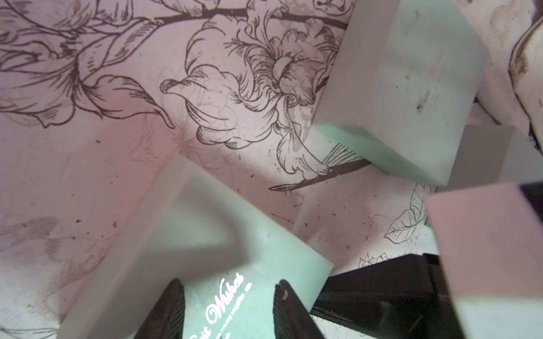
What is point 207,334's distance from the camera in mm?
104

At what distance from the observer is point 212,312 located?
0.340 feet

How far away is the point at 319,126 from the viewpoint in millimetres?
157

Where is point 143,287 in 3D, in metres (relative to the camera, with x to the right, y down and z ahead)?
(-0.047, 0.040, 0.088)

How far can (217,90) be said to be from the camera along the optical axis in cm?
12.6

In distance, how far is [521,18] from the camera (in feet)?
0.845

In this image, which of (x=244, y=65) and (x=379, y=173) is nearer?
(x=244, y=65)

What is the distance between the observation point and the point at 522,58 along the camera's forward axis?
26.5cm

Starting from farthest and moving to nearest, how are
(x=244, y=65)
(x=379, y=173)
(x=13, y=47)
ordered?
(x=379, y=173) → (x=244, y=65) → (x=13, y=47)

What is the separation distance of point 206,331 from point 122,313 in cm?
3.5

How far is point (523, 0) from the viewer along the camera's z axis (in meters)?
0.255

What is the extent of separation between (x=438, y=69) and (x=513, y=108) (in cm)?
17.4

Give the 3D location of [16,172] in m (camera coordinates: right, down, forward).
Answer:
(-0.103, 0.002, 0.086)

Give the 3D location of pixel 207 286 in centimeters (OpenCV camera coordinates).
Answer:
(-2.6, 4.4, 10.1)

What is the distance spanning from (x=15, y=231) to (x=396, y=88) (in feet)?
0.631

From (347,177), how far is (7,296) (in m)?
0.193

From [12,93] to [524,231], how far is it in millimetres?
167

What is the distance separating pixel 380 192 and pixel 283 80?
11.8 centimetres

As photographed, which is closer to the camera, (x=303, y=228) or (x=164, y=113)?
(x=164, y=113)

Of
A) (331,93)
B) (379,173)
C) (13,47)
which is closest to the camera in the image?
(13,47)

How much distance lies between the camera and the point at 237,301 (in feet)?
0.359

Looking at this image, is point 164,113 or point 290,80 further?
point 290,80

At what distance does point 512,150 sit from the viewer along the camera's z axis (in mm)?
225
